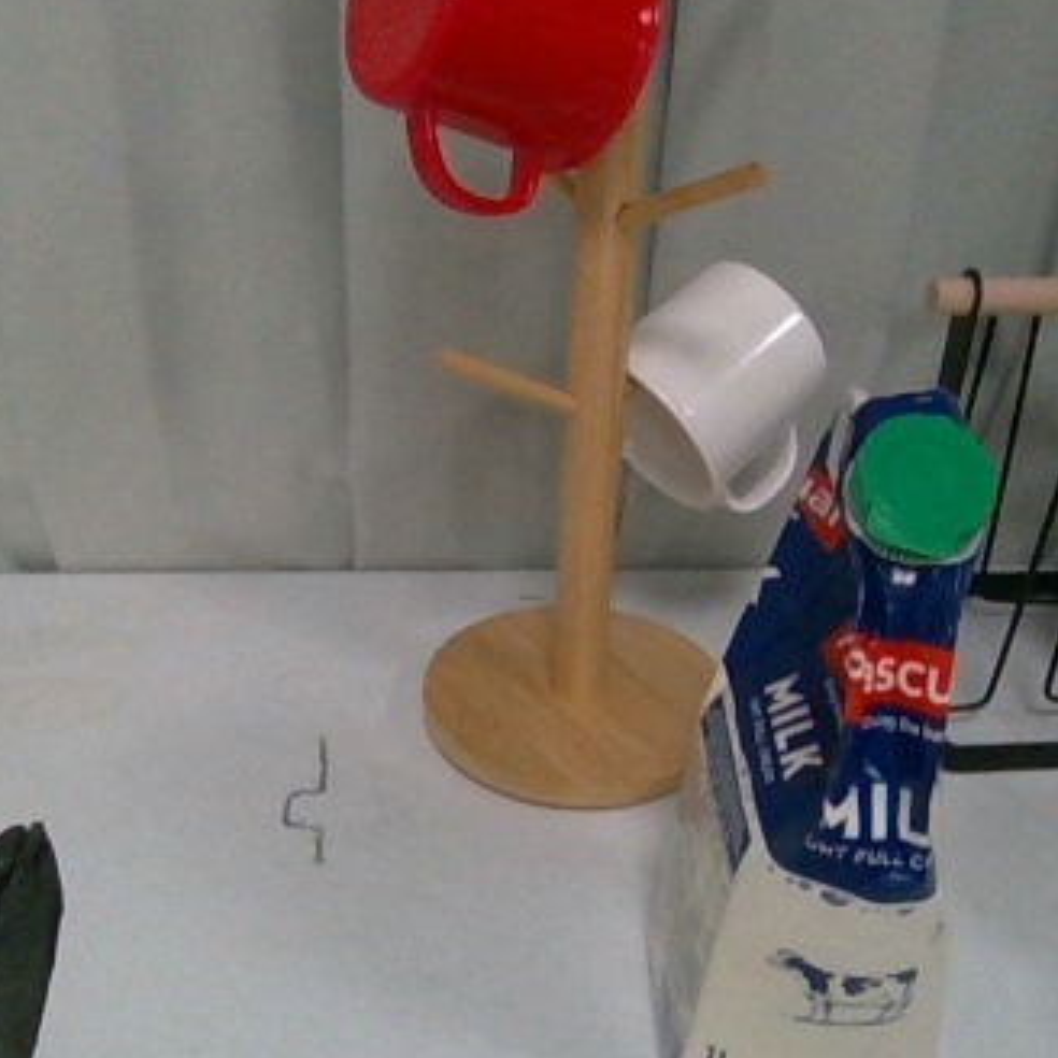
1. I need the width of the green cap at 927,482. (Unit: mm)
28 mm
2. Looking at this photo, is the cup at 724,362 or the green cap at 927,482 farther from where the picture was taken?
the cup
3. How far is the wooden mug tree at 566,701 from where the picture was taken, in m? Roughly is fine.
0.51 m
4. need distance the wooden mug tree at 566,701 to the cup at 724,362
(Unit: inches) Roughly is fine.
6 in
